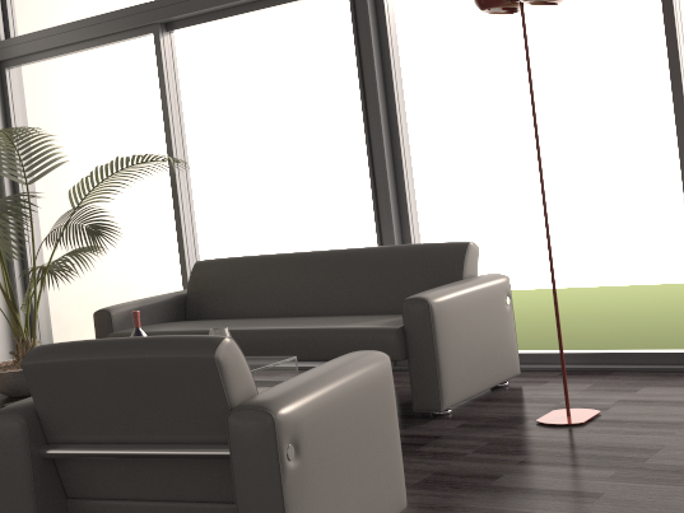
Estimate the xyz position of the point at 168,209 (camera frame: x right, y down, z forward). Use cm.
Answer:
(-148, -40, 954)

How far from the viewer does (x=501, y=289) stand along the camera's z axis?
217 inches

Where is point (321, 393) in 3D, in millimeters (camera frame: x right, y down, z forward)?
(-57, 372, 3092)

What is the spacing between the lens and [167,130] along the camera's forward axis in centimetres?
716

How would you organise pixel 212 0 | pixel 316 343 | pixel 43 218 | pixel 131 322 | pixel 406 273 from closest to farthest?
pixel 316 343
pixel 406 273
pixel 131 322
pixel 212 0
pixel 43 218

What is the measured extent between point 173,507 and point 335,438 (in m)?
0.49

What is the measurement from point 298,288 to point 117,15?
243 cm

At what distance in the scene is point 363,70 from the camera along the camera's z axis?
6238mm

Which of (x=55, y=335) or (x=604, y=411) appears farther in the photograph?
(x=55, y=335)

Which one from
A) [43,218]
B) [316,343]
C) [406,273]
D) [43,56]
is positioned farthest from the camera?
[43,218]

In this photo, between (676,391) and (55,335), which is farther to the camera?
(55,335)

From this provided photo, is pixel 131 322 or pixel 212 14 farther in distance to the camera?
pixel 212 14

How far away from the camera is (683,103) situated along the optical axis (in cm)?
539

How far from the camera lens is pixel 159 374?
2982mm

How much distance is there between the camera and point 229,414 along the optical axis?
2899mm

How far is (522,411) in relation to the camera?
16.3ft

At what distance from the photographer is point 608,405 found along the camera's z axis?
492cm

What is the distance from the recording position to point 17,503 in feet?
10.5

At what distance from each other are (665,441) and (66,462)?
2.21 m

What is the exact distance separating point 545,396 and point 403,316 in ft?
2.55

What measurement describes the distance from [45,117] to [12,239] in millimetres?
1180

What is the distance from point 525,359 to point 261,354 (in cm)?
146

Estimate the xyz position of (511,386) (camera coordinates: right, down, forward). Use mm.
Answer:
(810, 622, 5548)
